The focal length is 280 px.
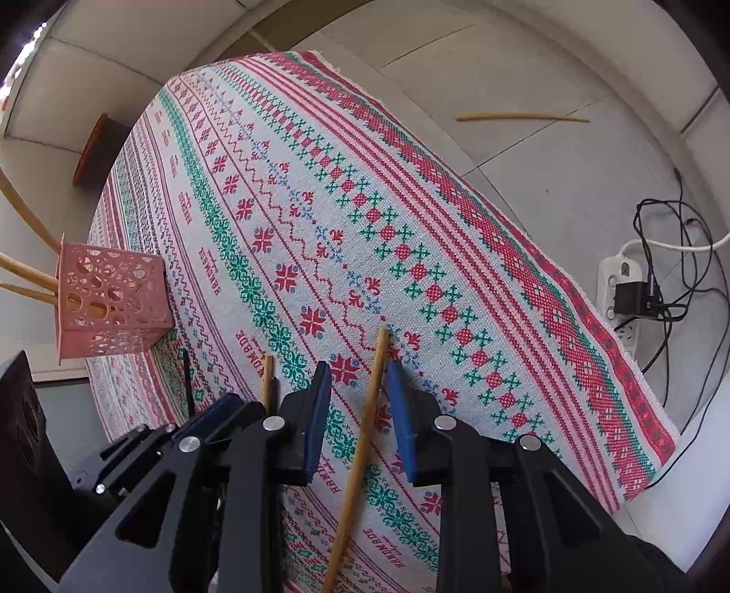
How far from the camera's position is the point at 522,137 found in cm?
32.5

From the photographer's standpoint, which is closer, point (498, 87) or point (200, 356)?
point (200, 356)

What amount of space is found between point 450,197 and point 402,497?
153mm

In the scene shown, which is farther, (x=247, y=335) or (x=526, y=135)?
(x=526, y=135)

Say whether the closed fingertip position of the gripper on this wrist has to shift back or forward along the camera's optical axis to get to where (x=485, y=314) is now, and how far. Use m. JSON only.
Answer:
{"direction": "back", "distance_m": 0.020}

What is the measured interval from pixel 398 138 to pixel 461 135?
1.026 feet

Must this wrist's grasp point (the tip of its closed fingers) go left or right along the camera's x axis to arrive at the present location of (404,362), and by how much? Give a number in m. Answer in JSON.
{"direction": "right", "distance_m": 0.019}

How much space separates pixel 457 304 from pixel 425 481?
74mm

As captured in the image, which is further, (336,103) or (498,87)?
(498,87)

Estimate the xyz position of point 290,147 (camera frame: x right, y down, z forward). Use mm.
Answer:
(-43, -96, 152)

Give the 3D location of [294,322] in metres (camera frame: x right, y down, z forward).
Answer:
(-0.035, 0.011, 0.147)

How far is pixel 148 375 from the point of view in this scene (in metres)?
0.219

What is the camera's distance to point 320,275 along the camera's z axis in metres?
0.140

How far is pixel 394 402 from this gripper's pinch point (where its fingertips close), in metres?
0.036

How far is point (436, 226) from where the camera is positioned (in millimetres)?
118

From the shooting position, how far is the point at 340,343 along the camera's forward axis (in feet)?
0.445

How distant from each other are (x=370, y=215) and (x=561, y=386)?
11.8 centimetres

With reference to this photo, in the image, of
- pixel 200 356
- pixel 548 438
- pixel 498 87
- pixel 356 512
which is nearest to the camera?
pixel 548 438

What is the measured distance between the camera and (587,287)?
294mm

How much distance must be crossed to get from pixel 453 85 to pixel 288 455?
1.788ft

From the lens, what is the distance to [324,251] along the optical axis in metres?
0.140

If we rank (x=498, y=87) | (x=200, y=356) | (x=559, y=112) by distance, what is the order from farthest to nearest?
(x=498, y=87) > (x=559, y=112) > (x=200, y=356)

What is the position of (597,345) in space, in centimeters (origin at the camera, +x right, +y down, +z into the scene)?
(11.7, 2.2, 10.1)

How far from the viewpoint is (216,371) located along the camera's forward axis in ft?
0.565

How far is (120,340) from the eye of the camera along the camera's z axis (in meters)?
0.162

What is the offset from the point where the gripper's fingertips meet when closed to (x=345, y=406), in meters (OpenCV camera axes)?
(-0.009, 0.016, 0.006)

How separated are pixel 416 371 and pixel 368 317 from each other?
0.033 meters
